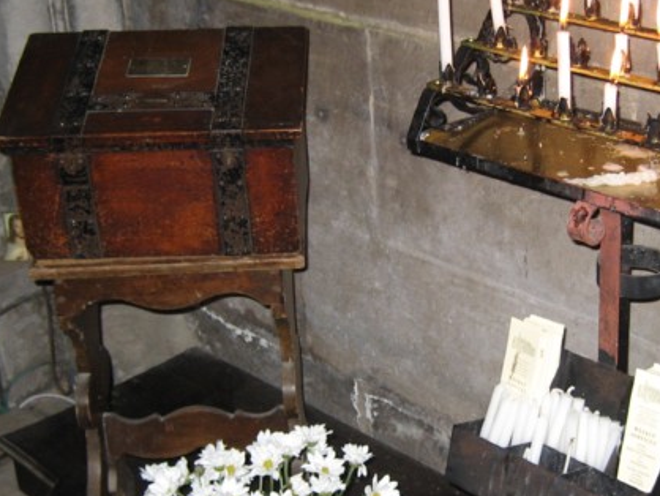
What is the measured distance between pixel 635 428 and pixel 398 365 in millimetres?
1183

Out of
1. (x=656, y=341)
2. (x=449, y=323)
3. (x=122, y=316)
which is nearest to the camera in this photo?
(x=656, y=341)

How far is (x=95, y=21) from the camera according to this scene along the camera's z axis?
11.4 feet

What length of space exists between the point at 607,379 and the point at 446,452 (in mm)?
990

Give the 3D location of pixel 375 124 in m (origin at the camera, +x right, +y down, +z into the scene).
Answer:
(0.11, -0.31, 2.89)

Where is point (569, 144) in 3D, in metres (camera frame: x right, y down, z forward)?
(0.45, -0.19, 2.12)

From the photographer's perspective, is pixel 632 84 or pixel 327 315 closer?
pixel 632 84

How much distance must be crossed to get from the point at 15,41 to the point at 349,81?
3.90 feet

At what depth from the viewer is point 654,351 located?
96.8 inches

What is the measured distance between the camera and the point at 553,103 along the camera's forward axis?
210 centimetres

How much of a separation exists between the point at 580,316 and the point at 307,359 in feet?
3.56

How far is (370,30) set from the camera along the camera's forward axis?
9.12ft

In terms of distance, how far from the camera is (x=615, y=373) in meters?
2.15

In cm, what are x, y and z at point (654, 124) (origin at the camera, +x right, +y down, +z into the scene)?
(55, -21, 190)

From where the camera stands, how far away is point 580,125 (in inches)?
78.6

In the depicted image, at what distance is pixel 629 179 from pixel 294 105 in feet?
2.64

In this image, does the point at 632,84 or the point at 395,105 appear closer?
the point at 632,84

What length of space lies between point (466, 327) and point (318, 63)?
0.78 m

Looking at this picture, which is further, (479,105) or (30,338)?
(30,338)

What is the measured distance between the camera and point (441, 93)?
217cm

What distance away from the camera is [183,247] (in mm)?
2543

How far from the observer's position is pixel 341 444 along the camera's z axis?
319 cm

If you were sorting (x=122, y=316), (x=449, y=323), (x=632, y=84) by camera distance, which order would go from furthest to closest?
(x=122, y=316), (x=449, y=323), (x=632, y=84)
